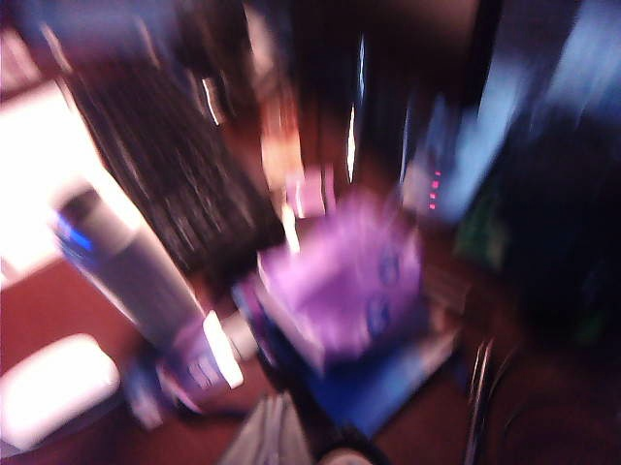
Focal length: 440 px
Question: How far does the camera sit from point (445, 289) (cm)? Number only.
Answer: 45.2

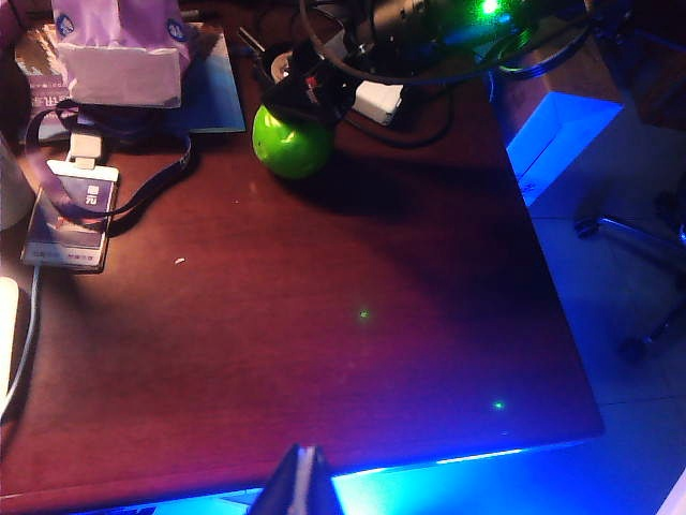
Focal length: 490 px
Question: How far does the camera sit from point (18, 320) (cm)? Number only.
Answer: 37.7

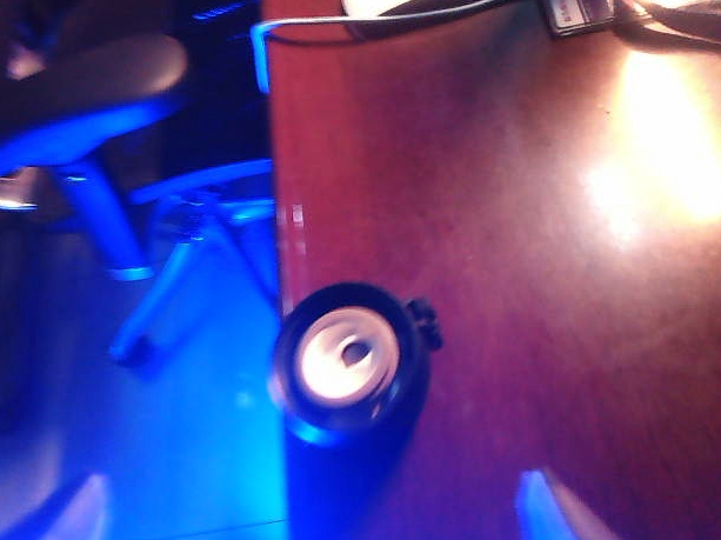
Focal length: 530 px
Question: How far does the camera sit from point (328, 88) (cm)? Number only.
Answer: 34.1

